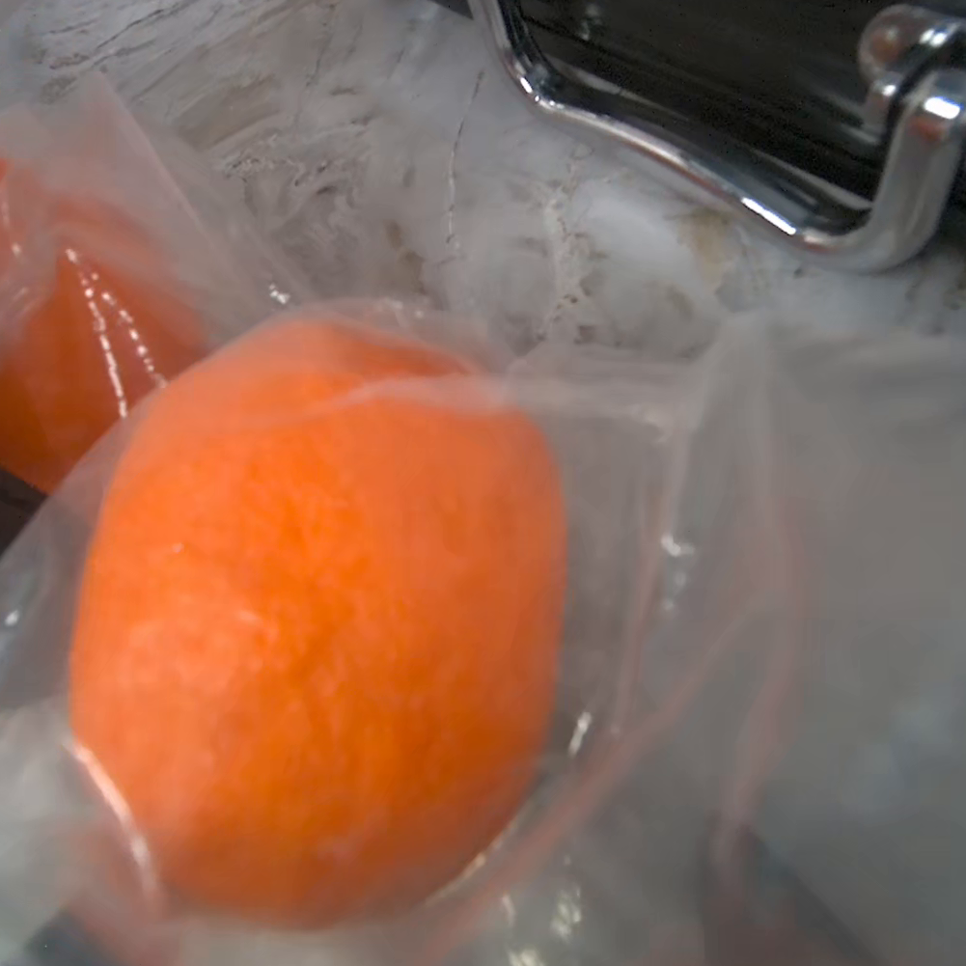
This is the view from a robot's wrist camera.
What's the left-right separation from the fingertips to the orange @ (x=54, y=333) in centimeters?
7.0 to the left

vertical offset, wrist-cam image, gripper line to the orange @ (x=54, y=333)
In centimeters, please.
5.9 up

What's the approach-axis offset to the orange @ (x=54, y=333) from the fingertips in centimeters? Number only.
5.1

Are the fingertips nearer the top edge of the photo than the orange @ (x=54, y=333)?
no

